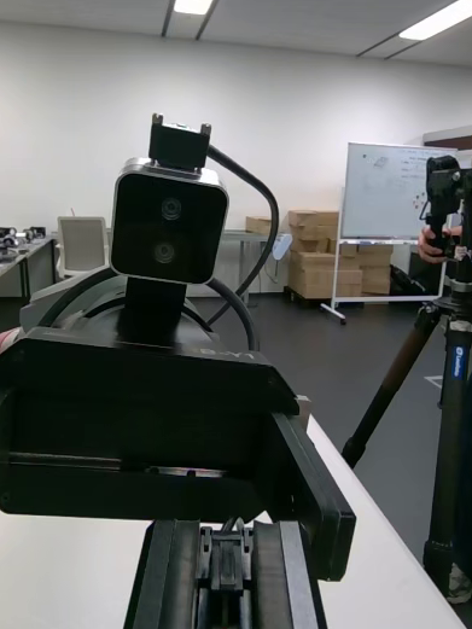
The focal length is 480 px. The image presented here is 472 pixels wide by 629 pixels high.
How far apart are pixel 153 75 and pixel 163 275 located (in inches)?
210.11

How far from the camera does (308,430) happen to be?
1073 mm

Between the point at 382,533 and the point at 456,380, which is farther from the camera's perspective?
the point at 456,380

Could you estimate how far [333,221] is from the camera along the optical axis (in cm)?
523.0

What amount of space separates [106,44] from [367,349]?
12.963ft

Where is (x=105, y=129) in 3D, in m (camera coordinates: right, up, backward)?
(-1.345, 1.908, -4.828)

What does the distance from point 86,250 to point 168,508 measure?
4.404 m

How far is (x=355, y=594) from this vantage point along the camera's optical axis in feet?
2.050

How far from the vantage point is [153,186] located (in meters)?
0.173

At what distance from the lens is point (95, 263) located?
4353 millimetres

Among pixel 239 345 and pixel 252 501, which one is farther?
pixel 239 345

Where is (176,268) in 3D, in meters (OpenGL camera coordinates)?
(-0.024, 0.019, -0.191)

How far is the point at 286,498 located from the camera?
0.151 m

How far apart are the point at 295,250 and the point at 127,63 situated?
2652 millimetres

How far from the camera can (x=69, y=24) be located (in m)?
4.582

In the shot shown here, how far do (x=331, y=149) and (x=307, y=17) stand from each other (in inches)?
55.21

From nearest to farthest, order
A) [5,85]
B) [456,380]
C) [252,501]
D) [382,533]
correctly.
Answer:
[252,501] → [382,533] → [456,380] → [5,85]

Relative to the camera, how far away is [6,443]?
15.8 cm

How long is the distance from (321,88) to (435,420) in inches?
155.23

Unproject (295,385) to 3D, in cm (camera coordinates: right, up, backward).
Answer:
(40.9, -49.3, -331.1)

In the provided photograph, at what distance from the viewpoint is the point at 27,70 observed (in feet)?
15.066

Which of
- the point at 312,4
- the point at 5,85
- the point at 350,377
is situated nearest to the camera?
the point at 350,377

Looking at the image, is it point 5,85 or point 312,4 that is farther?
point 5,85
